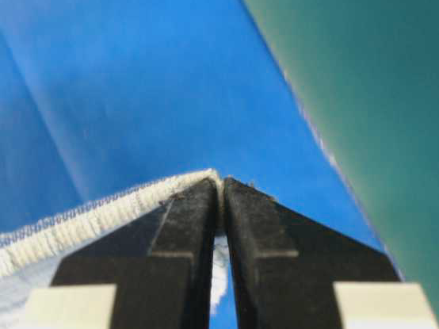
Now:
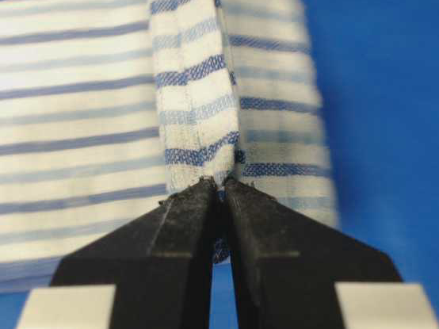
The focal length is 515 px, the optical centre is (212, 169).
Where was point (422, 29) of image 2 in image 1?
[139, 94]
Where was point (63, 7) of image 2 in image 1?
out of view
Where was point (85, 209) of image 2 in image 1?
out of view
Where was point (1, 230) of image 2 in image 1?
out of view
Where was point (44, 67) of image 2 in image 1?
out of view
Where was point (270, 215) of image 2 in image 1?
on the gripper
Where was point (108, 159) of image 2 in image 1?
out of view
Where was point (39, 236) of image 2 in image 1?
out of view
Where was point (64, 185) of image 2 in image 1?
out of view
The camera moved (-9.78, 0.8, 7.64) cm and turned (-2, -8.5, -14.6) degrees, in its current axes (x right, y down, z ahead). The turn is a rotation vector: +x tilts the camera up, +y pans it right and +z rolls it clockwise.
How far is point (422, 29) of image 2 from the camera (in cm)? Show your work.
Same point in image 1: (139, 94)
Lens distortion: small
Corrected for the turn = (139, 94) rotated by (2, 8.5, 14.6) degrees = (238, 70)
Parallax in x = 238 − 422 = -184 px
Pixels from centre = 238 − 212 = 26 px
Depth = (focal length × move right − pixels from centre × move ahead) ÷ parallax = (515 × (-9.78) − 26 × 7.64) ÷ (-184) = (-5036.7 − 198.64) ÷ (-184) = -5235.34 ÷ (-184) = 28.5 cm
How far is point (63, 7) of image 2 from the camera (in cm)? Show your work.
Same point in image 1: out of view, so can't triangulate
Depth by eye ≈ 25.9 cm
